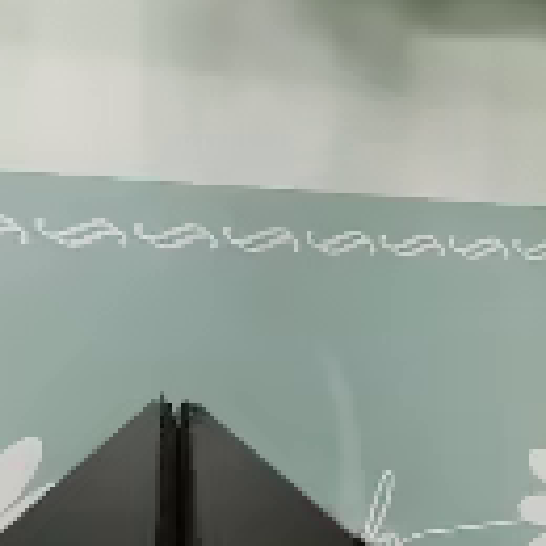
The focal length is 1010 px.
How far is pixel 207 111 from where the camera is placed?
359 mm

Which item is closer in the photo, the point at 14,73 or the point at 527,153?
the point at 14,73

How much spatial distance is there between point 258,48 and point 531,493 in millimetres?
224

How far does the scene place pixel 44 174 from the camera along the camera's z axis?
326mm

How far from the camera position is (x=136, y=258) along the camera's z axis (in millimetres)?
344

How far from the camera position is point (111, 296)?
1.110ft

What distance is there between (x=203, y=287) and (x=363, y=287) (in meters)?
0.071

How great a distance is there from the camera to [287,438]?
0.376m

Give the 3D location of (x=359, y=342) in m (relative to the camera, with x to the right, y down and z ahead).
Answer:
(0.033, 0.027, 0.394)

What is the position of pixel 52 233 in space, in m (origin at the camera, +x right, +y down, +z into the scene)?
(-0.072, -0.013, 0.327)

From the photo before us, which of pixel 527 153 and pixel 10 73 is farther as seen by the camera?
pixel 527 153

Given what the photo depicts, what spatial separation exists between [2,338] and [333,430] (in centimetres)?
13.6

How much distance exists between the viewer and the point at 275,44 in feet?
1.228

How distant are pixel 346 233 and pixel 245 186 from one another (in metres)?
0.048

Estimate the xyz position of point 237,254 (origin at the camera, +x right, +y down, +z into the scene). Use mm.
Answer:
(-13, -7, 365)

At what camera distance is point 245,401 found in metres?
0.366

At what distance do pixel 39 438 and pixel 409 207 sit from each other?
0.573 feet

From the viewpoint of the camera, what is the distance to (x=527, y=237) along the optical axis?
0.444 metres

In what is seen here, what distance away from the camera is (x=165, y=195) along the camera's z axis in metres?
0.350

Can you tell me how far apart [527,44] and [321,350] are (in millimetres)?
167
